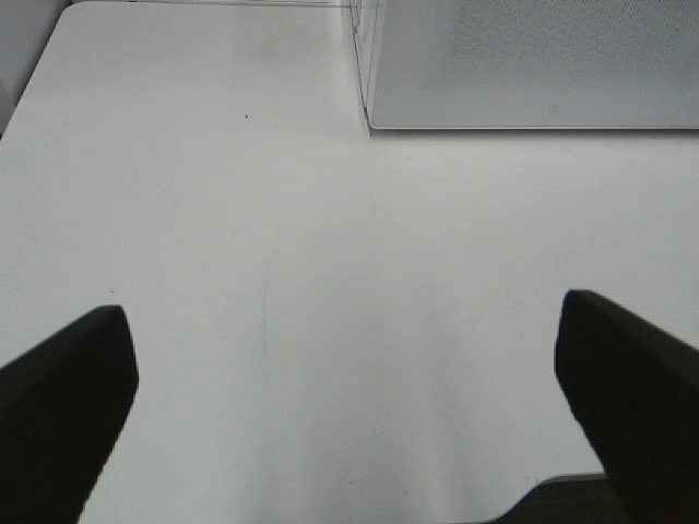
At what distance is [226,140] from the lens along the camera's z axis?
0.512 meters

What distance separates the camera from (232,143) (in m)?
0.510

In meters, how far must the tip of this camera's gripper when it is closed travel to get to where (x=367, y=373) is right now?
0.240

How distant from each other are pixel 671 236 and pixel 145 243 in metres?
0.424

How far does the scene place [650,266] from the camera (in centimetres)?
42.6

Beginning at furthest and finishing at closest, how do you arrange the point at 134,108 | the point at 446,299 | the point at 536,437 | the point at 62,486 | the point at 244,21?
the point at 244,21 → the point at 134,108 → the point at 446,299 → the point at 536,437 → the point at 62,486

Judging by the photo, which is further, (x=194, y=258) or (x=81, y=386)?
(x=194, y=258)

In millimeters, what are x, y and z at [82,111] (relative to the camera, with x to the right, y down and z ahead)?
(-258, -123, 530)

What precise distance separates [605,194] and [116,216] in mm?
417

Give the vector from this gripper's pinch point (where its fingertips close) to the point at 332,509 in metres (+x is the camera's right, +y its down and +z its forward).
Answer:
(-0.008, 0.116, 0.176)

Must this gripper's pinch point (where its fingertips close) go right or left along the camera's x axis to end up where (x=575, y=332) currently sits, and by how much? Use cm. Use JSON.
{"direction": "right", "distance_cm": 4.8}

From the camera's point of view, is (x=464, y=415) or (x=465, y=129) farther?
(x=465, y=129)

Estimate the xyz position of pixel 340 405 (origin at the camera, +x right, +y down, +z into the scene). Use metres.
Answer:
(-0.005, 0.105, 0.338)

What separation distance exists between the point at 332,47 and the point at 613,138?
322mm

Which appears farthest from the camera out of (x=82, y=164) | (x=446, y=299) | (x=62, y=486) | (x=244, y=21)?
(x=244, y=21)

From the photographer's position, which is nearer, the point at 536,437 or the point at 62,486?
the point at 62,486

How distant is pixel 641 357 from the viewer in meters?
0.093

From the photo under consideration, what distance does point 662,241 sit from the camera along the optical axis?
0.444m

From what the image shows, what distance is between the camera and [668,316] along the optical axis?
0.395 m

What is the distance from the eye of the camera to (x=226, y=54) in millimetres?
613

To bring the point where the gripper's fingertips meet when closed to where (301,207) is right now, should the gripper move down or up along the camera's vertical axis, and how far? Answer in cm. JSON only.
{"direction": "up", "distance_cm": 5.7}

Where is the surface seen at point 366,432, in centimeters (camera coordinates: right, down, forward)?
(1.1, 11.8, 32.7)

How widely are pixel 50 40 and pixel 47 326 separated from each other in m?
0.397

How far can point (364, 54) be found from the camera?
512 millimetres

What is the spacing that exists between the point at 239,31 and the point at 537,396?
1.718ft

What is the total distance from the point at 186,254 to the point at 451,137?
274mm

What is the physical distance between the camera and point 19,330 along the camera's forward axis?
36.3cm
